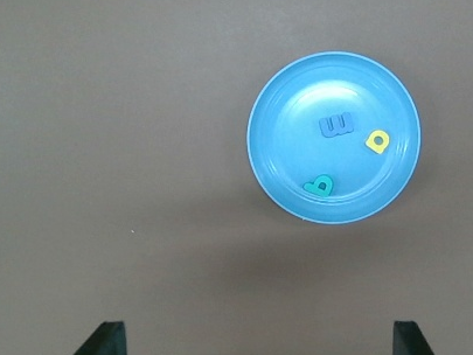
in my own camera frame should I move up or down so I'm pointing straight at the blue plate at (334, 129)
Up
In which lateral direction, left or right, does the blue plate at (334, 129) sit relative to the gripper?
Right
